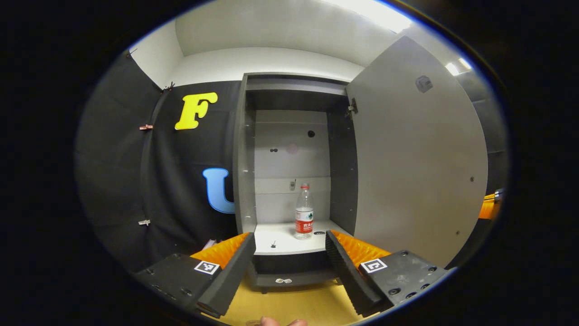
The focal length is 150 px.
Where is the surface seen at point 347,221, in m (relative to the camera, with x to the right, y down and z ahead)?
(0.222, 0.244, 0.476)

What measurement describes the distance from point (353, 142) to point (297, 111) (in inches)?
14.56

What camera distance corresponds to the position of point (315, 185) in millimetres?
667

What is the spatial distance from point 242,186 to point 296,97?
405 millimetres

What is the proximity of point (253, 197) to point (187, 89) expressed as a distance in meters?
1.014

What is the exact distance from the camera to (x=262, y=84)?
40.2cm

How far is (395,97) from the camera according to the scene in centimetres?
23.0

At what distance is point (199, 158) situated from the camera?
0.737m

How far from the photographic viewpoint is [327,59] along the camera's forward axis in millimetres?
1012

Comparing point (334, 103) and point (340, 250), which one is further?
point (334, 103)

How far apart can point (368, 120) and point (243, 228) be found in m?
0.490

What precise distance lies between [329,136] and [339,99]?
231 millimetres

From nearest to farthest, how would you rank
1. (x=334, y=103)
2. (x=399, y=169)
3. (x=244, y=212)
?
(x=399, y=169)
(x=244, y=212)
(x=334, y=103)

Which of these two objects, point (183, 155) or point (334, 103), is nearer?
point (334, 103)

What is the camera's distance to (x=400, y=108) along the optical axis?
22.4cm

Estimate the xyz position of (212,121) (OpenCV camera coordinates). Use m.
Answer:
(-0.470, -0.308, 0.777)

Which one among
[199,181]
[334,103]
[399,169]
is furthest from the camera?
[199,181]

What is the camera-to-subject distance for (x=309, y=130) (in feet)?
2.274

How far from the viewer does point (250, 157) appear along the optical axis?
0.544m

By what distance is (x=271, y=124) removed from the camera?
670 millimetres

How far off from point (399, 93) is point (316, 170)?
0.525 metres

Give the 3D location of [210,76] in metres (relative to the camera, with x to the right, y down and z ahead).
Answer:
(-0.618, -0.793, 0.814)

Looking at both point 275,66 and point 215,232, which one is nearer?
point 215,232
